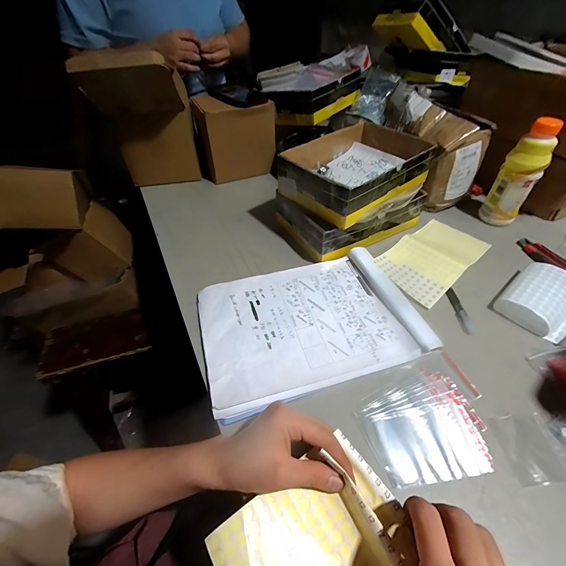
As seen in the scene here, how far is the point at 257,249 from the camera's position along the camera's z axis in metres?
0.57

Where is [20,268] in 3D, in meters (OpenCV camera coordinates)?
(-0.678, -0.038, 0.763)

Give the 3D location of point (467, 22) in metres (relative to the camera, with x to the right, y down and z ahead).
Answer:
(0.503, -0.709, 0.799)

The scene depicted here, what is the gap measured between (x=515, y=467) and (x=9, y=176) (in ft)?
3.28

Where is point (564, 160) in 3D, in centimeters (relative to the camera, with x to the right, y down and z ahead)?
(51.9, -22.6, 54.0)

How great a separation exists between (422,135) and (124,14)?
74.9 cm

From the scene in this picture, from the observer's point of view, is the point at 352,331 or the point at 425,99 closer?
the point at 352,331

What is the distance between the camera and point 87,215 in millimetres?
798

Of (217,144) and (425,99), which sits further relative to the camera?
(217,144)

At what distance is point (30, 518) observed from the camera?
9.81 inches

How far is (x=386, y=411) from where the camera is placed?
1.184 feet

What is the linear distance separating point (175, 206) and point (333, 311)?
439 millimetres

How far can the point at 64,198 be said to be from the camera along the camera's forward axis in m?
0.69

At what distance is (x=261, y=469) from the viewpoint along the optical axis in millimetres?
263

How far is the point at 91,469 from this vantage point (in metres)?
0.33

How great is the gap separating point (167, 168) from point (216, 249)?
0.30 meters

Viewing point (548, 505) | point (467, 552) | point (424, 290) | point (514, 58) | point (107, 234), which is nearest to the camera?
point (467, 552)

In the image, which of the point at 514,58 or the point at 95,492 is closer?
the point at 95,492

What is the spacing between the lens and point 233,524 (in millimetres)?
269

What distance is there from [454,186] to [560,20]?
0.45 m

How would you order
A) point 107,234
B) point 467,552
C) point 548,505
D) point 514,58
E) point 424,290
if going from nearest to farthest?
1. point 467,552
2. point 548,505
3. point 424,290
4. point 514,58
5. point 107,234

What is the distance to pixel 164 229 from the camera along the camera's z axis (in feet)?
2.03

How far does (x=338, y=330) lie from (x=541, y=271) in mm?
345
